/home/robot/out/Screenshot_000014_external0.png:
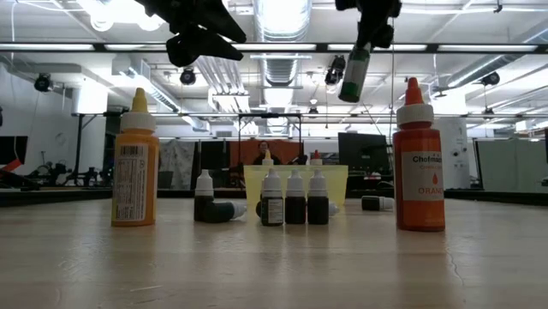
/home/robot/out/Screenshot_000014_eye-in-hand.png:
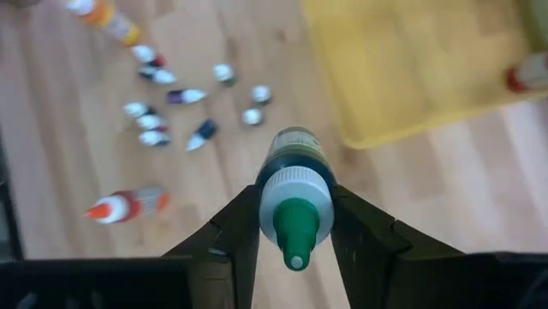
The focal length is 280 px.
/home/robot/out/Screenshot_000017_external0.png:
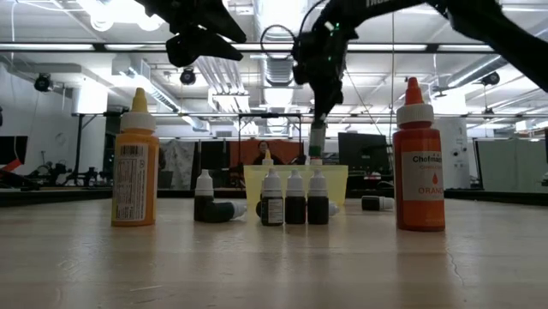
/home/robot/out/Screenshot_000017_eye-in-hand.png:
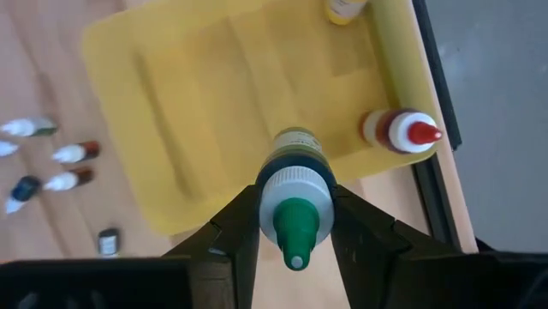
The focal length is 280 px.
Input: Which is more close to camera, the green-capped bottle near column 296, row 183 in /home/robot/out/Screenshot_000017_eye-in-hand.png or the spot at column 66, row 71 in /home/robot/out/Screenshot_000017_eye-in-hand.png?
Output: The green-capped bottle near column 296, row 183 in /home/robot/out/Screenshot_000017_eye-in-hand.png.
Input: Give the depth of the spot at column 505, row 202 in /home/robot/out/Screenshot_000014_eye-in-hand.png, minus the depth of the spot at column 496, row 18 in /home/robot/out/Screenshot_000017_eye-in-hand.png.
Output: -714 millimetres.
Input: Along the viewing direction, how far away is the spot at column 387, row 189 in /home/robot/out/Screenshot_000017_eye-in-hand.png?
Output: 291 millimetres.
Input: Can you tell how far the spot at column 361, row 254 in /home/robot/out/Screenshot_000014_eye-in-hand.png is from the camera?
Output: 79 millimetres.
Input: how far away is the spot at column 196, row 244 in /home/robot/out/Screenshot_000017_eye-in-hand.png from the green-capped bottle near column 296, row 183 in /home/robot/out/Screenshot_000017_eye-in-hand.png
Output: 40 millimetres.
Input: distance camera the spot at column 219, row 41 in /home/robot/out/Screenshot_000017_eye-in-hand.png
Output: 283 millimetres.
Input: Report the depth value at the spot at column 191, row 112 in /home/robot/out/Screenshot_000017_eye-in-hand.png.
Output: 294 millimetres.
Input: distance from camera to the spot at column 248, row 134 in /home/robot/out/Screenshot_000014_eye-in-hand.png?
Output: 367 millimetres.
